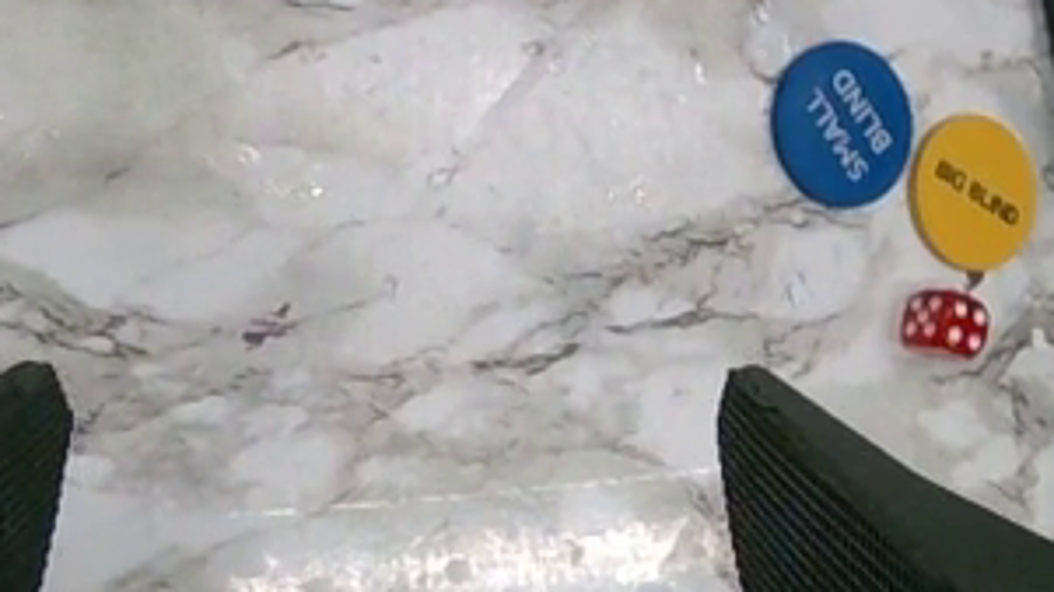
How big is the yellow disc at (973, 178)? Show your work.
True size ~ 4.7 cm
Edges: (973, 117), (973, 271)
Size in the image = 271 - 117 = 154 px
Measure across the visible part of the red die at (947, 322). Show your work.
True size ~ 2.3 cm
Edges: (906, 314), (988, 331)
Size in the image = sqrt((988 - 906)**2 + (331 - 314)**2) = 84 px
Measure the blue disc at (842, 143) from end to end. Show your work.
True size ~ 4.7 cm
Edges: (842, 43), (842, 204)
Size in the image = 204 - 43 = 161 px
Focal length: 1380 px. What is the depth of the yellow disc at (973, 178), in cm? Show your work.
Depth = focal length * true size / size in the image = 1380 * 4.7 / 154 = 42.1 cm
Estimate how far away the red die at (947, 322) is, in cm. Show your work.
Depth = focal length * true size / size in the image = 1380 * 2.3 / 84 = 37.8 cm
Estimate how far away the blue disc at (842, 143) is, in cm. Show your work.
Depth = focal length * true size / size in the image = 1380 * 4.7 / 161 = 40.3 cm
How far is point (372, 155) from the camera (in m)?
0.345
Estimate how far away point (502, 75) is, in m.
0.360
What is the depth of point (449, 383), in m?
0.350
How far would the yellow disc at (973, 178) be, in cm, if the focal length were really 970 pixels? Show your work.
Depth = focal length * true size / size in the image = 970 * 4.7 / 154 = 29.6 cm
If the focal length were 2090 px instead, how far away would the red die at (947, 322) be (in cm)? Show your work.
Depth = focal length * true size / size in the image = 2090 * 2.3 / 84 = 57.2 cm
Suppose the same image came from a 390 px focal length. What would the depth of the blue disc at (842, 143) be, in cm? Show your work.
Depth = focal length * true size / size in the image = 390 * 4.7 / 161 = 11.4 cm
